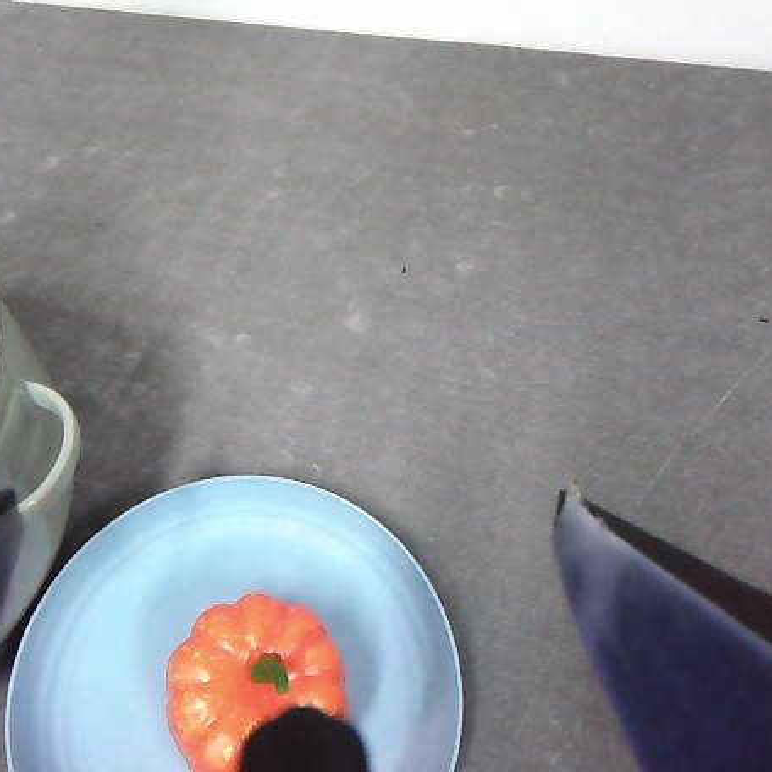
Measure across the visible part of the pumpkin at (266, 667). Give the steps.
Real span ≈ 7.1 cm
Endpoints: (168, 716), (329, 637)
Span in pixels = √((329 - 168)² + (716 - 637)²) = 179 px
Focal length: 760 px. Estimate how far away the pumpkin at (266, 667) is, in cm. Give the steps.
Depth = focal length · real span / span in pixels = 760 · 7.1 / 179 = 30.1 cm
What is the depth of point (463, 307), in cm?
48.9
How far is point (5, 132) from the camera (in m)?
0.614
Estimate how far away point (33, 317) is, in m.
0.496
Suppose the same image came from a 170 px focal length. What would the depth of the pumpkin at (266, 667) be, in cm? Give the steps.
Depth = focal length · real span / span in pixels = 170 · 7.1 / 179 = 6.7 cm
